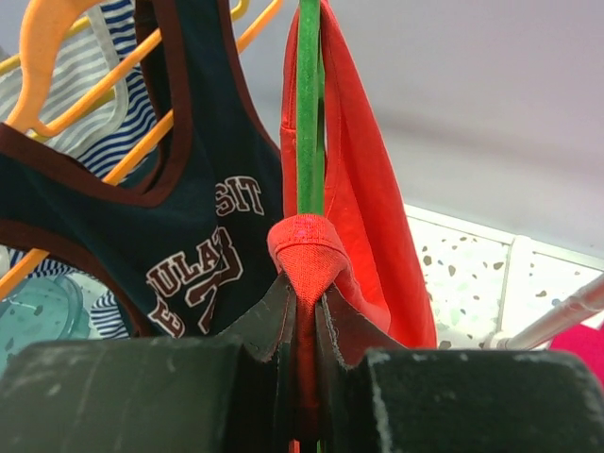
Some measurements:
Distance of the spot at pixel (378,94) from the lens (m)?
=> 0.507 meters.
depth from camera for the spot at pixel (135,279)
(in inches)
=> 13.4 inches.
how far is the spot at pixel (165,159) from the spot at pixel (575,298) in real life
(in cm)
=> 39.0 centimeters.
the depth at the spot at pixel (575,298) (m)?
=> 0.323 meters.
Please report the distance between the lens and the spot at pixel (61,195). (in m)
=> 0.262 meters.
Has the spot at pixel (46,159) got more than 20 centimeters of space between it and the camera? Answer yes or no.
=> Yes.
